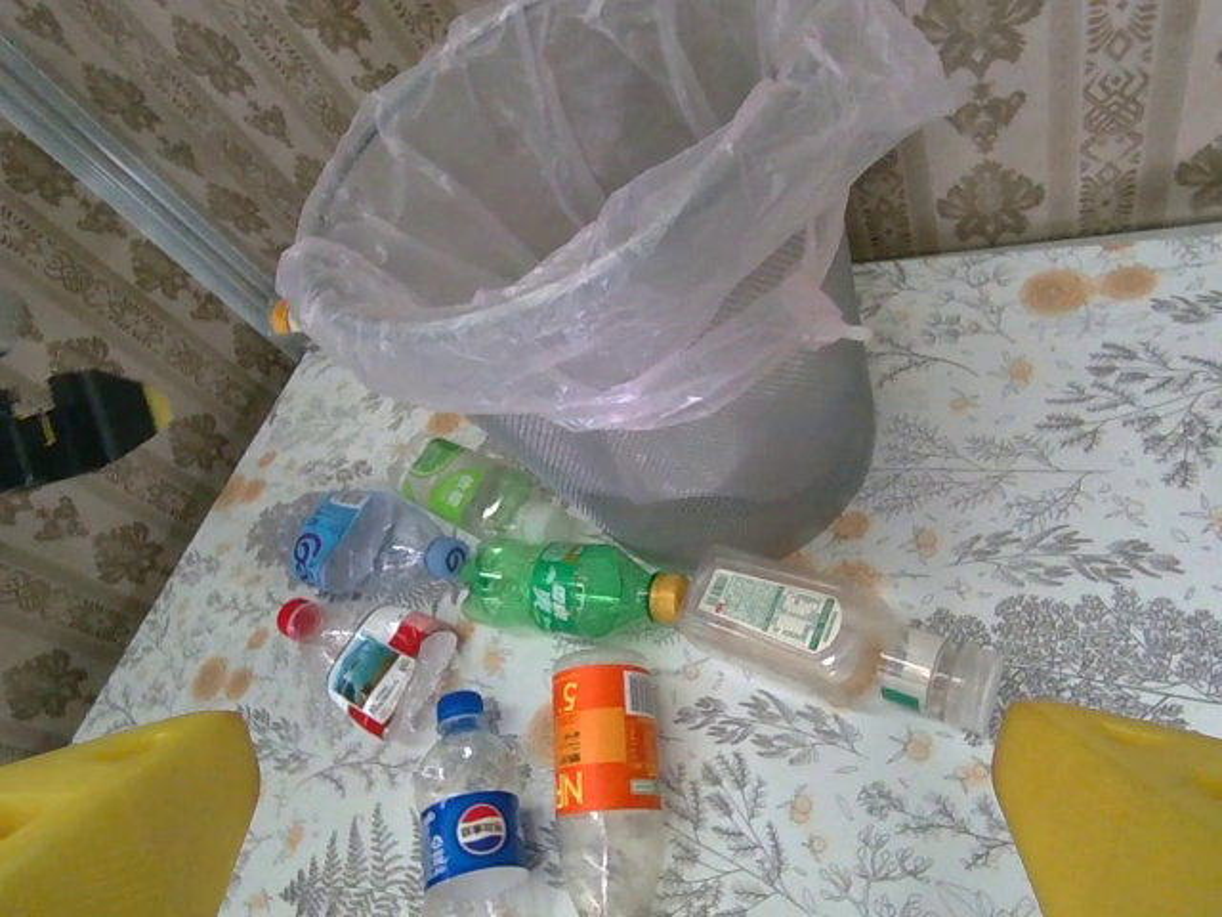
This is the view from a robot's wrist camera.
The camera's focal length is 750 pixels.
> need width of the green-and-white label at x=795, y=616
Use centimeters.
around 2.9 centimeters
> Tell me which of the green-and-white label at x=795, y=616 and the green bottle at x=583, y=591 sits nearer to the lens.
the green-and-white label
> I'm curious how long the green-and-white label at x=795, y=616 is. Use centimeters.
around 7.5 centimeters
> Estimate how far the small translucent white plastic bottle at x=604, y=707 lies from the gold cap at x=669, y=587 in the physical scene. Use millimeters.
around 82 millimeters
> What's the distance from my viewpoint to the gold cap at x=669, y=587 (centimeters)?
around 44.7 centimeters
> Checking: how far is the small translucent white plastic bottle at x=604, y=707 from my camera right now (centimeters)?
around 40.4 centimeters
